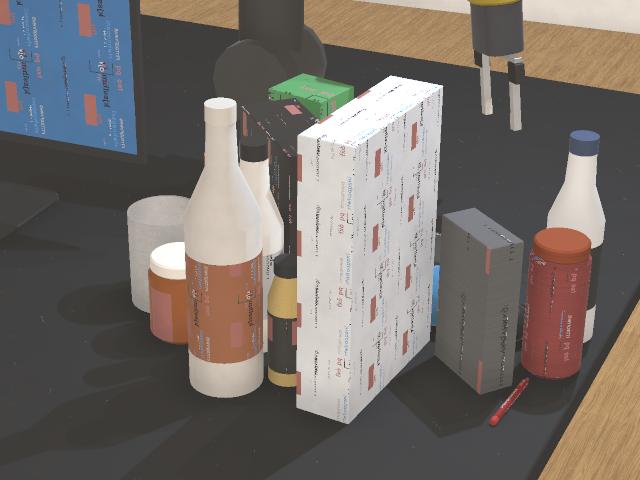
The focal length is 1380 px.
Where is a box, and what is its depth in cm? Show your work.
Location: (478, 299)
Edge pixels: (474, 389), (483, 214)
Apparent size = sqrt((483 - 474)^2 + (389 - 214)^2) = 175 px
Physical size: about 17.9 cm
Depth = focal length * physical size / apparent size = 1380 * 17.9 / 175 = 141.2 cm
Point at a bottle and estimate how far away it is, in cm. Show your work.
Location: (283, 322)
Edge pixels: (282, 254), (282, 385)
Apparent size = 385 - 254 = 131 px
Physical size: about 13.9 cm
Depth = focal length * physical size / apparent size = 1380 * 13.9 / 131 = 146.4 cm
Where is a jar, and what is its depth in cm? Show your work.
Location: (556, 303)
Edge pixels: (548, 378), (564, 228)
Apparent size = sqrt((564 - 548)^2 + (378 - 228)^2) = 151 px
Physical size: about 15.6 cm
Depth = focal length * physical size / apparent size = 1380 * 15.6 / 151 = 142.6 cm
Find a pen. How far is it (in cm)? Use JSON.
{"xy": [509, 401], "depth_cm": 137.1}
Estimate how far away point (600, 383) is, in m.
2.661
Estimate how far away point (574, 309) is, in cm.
138.1
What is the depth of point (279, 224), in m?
1.416
